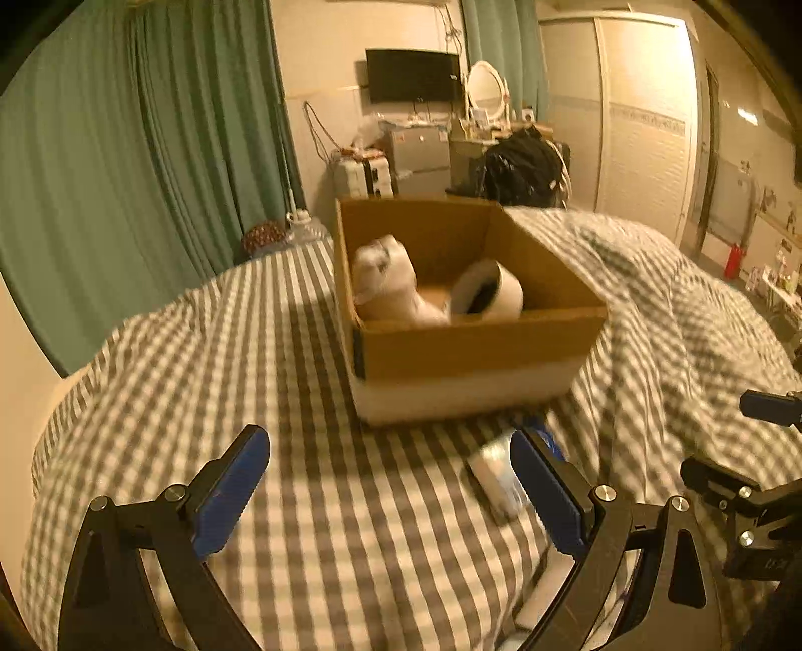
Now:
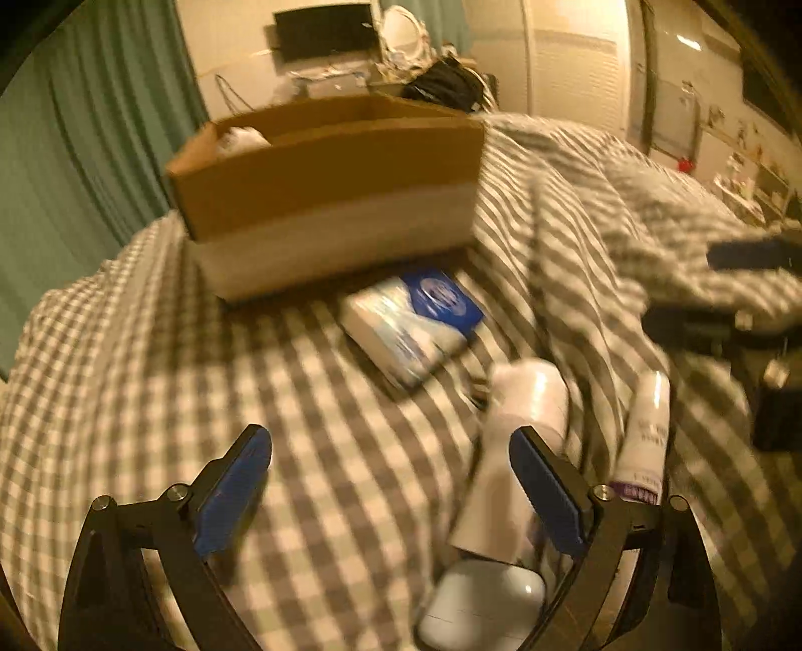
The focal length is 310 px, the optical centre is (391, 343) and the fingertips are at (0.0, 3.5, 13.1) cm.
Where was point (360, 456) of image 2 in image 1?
[472, 565]
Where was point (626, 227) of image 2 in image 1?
[683, 384]
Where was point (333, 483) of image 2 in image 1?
[452, 583]
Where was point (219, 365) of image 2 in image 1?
[357, 477]
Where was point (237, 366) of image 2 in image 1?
[377, 482]
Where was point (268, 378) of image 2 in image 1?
[406, 499]
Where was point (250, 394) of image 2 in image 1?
[391, 511]
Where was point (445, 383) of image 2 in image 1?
[530, 513]
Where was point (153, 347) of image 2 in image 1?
[288, 445]
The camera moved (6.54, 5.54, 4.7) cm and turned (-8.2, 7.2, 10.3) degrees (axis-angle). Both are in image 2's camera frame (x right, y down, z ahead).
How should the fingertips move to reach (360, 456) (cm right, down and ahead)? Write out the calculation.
In image 1: (472, 565)
Lens distortion: too large to triangulate
Depth ≈ 12.8 cm
Right of the camera ≈ -1.4 cm
Down from the camera ≈ 4.9 cm
Offset = (right, down, depth) − fingertips = (-1.4, 4.9, 12.8) − (0.0, 3.5, 13.1) = (-1.4, 1.4, -0.3) cm
Would the fingertips close on that exact spot? maybe
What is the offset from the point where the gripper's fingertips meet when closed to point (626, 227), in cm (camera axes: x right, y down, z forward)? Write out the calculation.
In image 1: (683, 384)
Lens distortion: too large to triangulate
Depth ≈ 19.8 cm
Right of the camera ≈ 20.5 cm
Down from the camera ≈ -10.2 cm
Offset = (right, down, depth) − fingertips = (20.5, -10.2, 19.8) − (0.0, 3.5, 13.1) = (20.5, -13.7, 6.7) cm
Would the fingertips close on that exact spot? no
